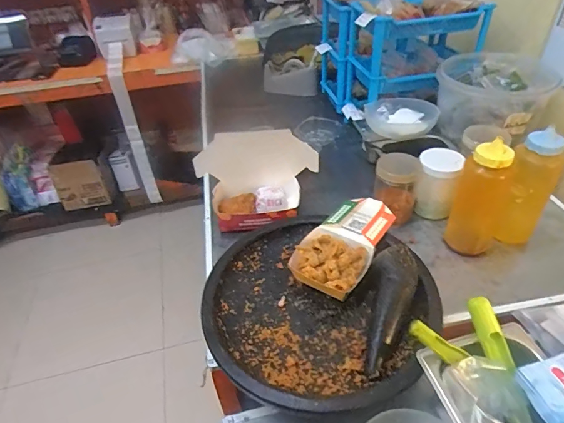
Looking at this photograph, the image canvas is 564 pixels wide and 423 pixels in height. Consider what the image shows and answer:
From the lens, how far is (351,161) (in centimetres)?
105.8

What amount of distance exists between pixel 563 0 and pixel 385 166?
0.539m

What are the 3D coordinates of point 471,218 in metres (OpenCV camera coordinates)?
(0.350, 0.013, 0.710)

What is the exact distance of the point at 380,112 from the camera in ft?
3.184

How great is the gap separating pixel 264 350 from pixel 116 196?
1501mm

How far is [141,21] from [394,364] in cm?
179.4

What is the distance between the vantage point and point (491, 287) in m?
0.705

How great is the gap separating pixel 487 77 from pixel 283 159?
0.520 meters

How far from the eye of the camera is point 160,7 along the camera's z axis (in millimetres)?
1691

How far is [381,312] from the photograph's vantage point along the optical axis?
22.11 inches

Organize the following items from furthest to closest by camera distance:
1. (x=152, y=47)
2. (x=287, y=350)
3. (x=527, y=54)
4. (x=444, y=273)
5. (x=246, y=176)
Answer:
(x=152, y=47)
(x=527, y=54)
(x=246, y=176)
(x=444, y=273)
(x=287, y=350)

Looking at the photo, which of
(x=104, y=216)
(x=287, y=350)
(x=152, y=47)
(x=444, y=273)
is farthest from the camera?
(x=104, y=216)

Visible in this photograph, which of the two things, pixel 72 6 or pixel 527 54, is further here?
pixel 72 6

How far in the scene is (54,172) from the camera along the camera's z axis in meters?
1.612

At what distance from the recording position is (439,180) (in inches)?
30.61

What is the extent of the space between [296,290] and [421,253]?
27.9 centimetres

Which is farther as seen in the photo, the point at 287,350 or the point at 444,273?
the point at 444,273

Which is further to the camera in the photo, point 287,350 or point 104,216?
point 104,216

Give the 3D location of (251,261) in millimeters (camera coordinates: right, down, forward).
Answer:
(-54, 90, 696)

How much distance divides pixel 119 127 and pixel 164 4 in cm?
57.3

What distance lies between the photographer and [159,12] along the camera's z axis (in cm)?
172.7

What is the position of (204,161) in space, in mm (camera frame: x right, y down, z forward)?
(-170, -110, 842)

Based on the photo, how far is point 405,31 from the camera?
2.945 ft
